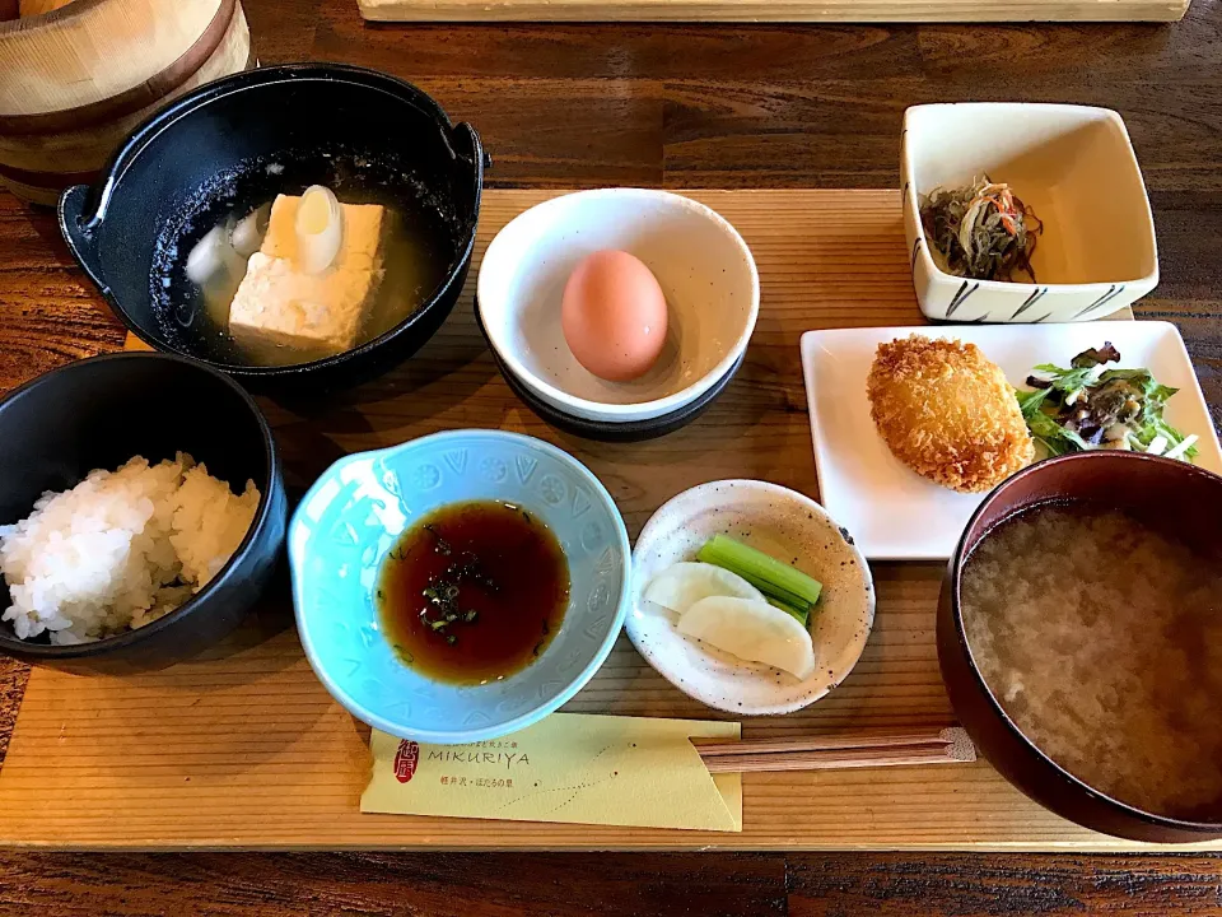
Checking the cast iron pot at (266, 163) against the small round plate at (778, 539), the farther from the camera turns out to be the cast iron pot.
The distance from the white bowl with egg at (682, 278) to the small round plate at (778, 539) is 5 inches.
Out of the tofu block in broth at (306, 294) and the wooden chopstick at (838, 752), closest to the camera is the wooden chopstick.
